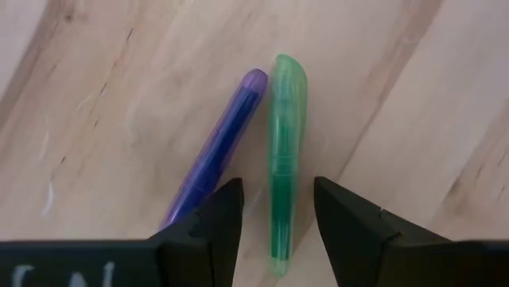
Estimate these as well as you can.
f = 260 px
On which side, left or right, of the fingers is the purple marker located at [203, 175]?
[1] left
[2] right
1
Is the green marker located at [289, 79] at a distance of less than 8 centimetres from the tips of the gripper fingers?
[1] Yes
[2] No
1
